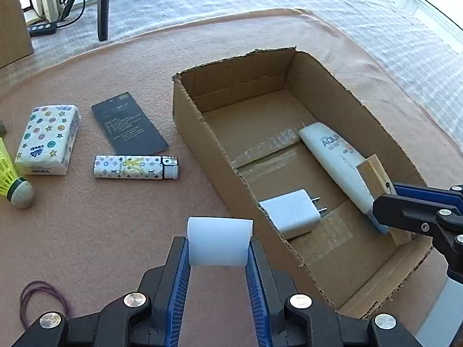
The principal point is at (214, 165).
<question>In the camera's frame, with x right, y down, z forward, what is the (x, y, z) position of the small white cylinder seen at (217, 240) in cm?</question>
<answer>(0.0, 2.9, 11.9)</answer>
